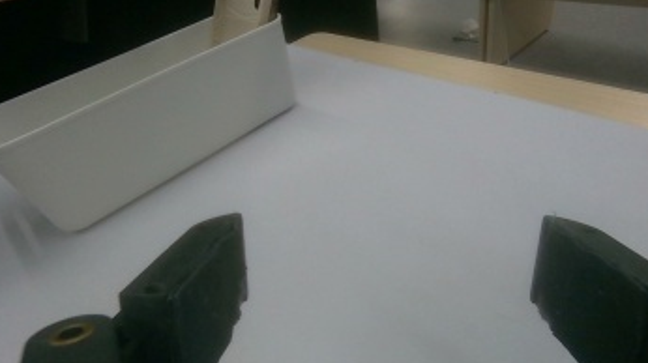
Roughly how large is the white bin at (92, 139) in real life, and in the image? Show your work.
Physical span ≈ 25.5 cm
Edge pixels: (8, 179), (287, 65)
Span in pixels = √((287 − 8)² + (179 − 65)²) = 301 px
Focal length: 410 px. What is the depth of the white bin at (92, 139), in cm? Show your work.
Distance = focal length × physical span ÷ span in pixels = 410 × 25.5 ÷ 301 = 34.7 cm
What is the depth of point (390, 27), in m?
2.468
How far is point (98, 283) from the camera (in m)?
0.297
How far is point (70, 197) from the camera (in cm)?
32.6
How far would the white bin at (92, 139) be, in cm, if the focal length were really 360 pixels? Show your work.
Distance = focal length × physical span ÷ span in pixels = 360 × 25.5 ÷ 301 = 30.5 cm
